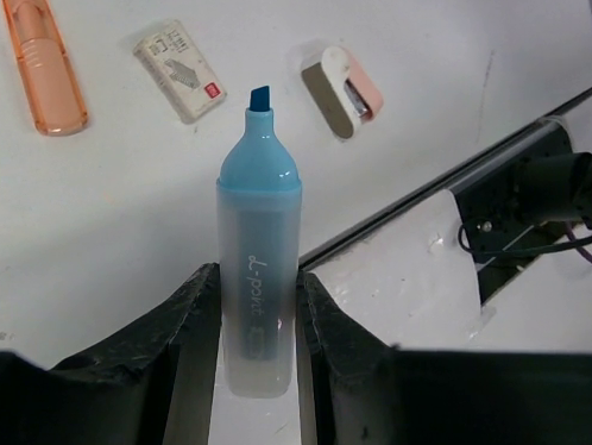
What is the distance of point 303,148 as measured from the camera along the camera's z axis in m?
0.344

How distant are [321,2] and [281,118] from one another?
0.327 ft

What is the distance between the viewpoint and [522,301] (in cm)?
49.0

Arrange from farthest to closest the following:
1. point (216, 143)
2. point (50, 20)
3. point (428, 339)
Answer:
point (428, 339), point (216, 143), point (50, 20)

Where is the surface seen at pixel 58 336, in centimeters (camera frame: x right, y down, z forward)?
(-13.2, 6.3, 25.2)

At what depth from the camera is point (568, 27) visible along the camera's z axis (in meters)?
0.552

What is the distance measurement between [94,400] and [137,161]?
0.824ft

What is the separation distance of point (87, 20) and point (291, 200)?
0.698 feet

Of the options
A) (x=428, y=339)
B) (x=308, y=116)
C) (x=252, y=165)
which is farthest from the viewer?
(x=428, y=339)

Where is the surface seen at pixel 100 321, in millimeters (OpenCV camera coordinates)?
(-113, 57, 264)

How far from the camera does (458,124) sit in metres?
0.440

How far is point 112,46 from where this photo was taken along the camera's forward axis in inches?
10.68

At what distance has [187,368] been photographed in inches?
3.49

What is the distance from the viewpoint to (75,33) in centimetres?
26.0

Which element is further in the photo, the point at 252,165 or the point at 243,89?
the point at 243,89

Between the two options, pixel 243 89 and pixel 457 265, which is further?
pixel 457 265

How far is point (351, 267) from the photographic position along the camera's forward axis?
1.186 ft

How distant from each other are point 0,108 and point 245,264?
7.51 inches

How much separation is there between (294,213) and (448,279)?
32.7 centimetres

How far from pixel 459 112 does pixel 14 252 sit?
38.1 centimetres

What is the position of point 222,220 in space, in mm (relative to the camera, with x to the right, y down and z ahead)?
(-21, 0, 131)

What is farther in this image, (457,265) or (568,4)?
(568,4)

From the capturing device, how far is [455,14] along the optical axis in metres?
0.441
